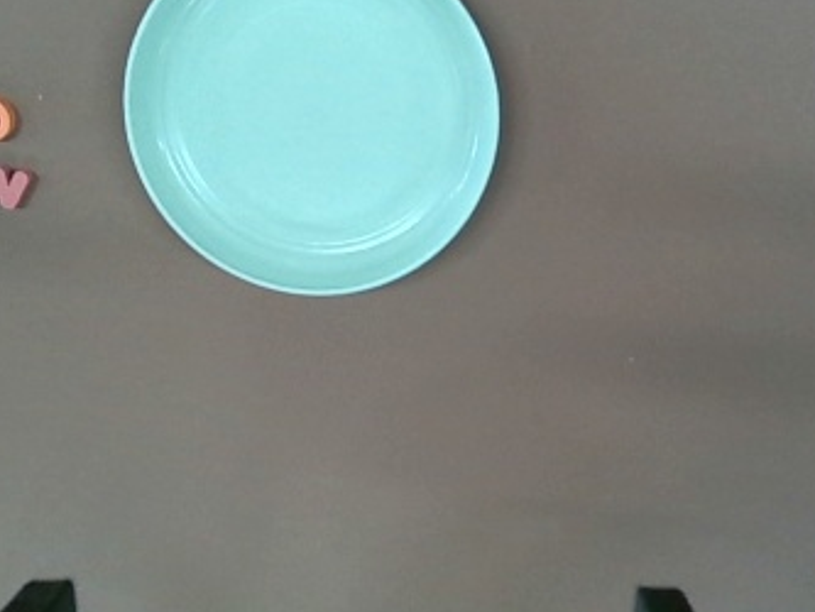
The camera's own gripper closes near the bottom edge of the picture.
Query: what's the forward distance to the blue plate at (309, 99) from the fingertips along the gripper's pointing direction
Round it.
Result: roughly 37 cm
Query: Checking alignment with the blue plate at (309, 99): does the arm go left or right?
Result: left
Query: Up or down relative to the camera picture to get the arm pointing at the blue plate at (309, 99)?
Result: up
